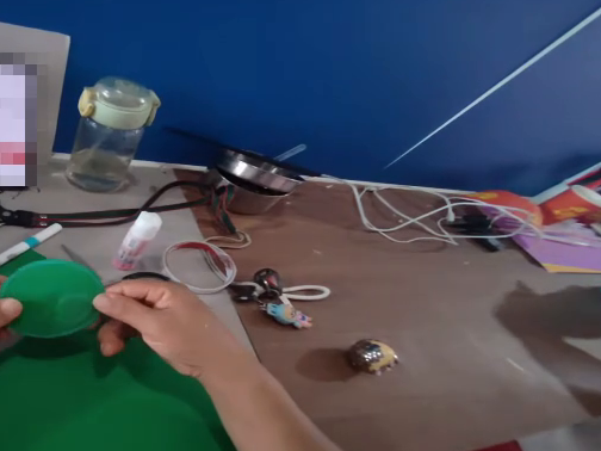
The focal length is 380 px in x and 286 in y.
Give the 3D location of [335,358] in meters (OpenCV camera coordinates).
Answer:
(0.033, 0.181, 0.426)

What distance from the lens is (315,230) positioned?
593 mm

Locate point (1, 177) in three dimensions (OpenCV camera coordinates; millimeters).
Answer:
(-315, -76, 339)

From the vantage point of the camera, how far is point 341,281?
20.80 inches

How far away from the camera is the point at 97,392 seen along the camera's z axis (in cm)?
25.1

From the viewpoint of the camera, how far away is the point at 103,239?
372mm

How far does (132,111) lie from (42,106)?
0.366 ft

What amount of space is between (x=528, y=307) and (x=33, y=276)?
2.342 feet

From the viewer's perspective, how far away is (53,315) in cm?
21.9

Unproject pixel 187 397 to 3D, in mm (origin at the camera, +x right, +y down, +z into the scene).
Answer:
(-87, 190, 298)

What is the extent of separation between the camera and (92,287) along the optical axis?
0.772 ft

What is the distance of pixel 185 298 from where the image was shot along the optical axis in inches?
10.09

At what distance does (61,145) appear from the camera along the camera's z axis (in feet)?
1.42

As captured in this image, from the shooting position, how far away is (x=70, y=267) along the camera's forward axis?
226 millimetres
